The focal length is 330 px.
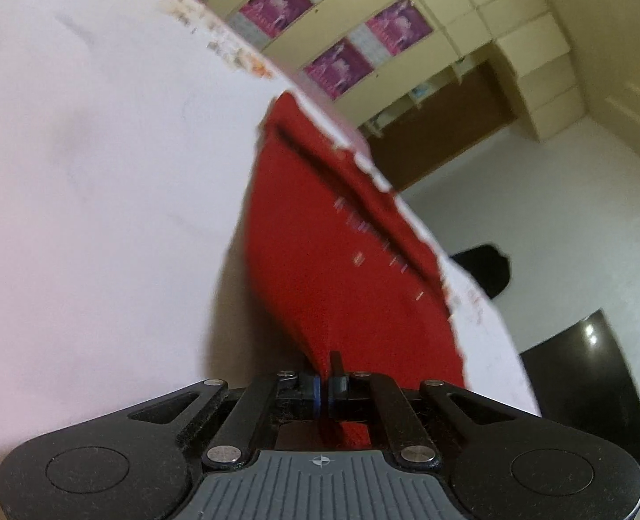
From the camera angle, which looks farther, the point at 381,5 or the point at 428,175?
the point at 428,175

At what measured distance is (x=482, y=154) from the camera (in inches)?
129.11

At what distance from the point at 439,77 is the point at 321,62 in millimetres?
1251

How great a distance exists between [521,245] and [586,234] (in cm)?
63.0

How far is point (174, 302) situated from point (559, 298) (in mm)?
2698

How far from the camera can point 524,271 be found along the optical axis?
237.8 centimetres

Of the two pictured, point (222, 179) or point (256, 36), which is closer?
point (222, 179)

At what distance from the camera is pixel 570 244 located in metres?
2.156

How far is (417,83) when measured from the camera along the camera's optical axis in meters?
2.490

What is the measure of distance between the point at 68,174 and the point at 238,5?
8.823ft

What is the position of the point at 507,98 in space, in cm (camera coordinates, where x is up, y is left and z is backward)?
(179.9, -203.3, -288.5)

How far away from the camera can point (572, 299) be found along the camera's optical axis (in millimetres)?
1954

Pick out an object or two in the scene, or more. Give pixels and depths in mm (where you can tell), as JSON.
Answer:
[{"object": "white bed sheet", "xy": [78, 195], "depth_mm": 119}, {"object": "red knitted garment", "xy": [335, 257]}]

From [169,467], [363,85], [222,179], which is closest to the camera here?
[169,467]

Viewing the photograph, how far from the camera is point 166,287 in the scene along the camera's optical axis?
140 millimetres

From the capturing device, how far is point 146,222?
148mm

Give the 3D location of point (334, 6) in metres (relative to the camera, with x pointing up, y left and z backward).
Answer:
(1.958, -0.108, -1.997)

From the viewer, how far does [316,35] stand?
85.76 inches
